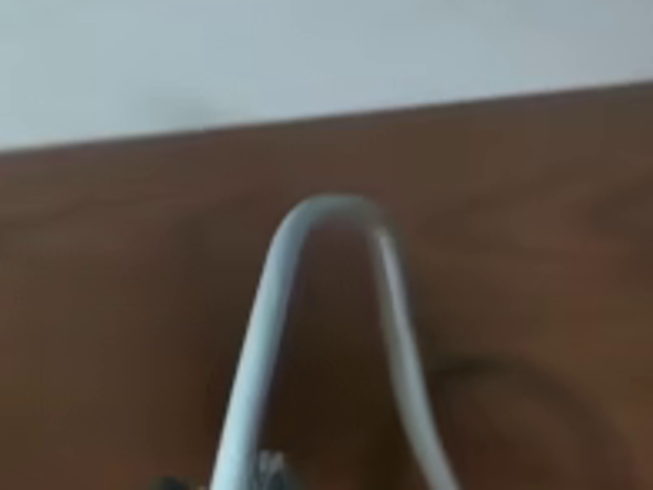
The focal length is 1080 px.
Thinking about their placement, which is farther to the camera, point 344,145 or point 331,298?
point 344,145

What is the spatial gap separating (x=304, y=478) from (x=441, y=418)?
86mm

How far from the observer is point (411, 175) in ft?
2.438

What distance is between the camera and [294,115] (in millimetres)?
804

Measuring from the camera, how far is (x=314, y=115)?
0.800 meters

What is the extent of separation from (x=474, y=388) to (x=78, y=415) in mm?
268

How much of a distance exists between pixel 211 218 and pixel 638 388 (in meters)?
0.329

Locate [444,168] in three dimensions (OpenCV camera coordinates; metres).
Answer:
(0.077, -0.052, 0.737)

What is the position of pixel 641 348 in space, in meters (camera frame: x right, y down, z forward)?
(0.166, 0.055, 0.607)

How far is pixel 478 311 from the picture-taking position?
25.95 inches

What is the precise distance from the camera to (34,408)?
740 mm

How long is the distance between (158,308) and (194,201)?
9.5 centimetres

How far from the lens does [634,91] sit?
71.6cm

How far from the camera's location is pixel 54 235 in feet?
2.763

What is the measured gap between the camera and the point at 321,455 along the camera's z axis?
2.088ft

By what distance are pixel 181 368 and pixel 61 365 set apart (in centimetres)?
10.0

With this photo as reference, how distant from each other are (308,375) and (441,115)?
21.4 cm

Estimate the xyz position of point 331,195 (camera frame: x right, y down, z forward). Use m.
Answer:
(0.001, -0.035, 0.760)

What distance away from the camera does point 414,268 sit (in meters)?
0.694
